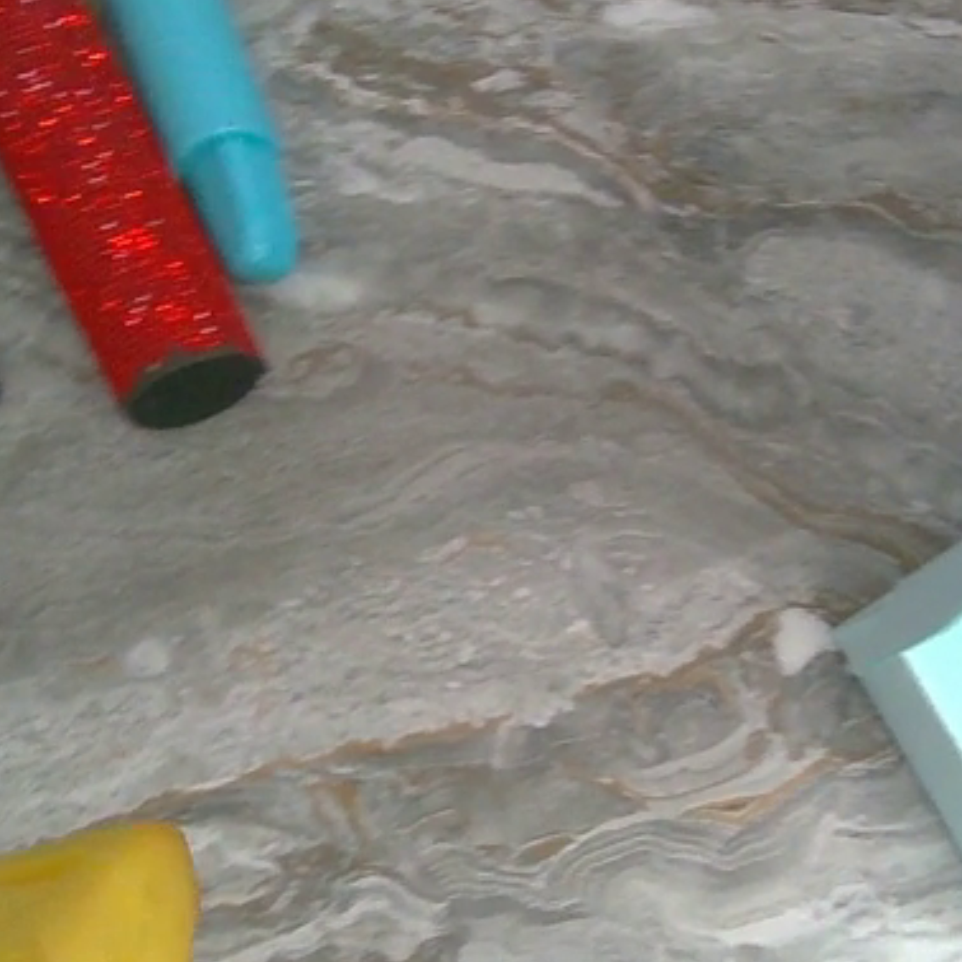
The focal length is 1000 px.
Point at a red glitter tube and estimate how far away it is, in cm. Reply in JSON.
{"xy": [133, 260], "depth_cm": 25.4}
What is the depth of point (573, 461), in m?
0.295
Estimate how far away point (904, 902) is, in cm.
27.4
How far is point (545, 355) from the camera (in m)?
0.303
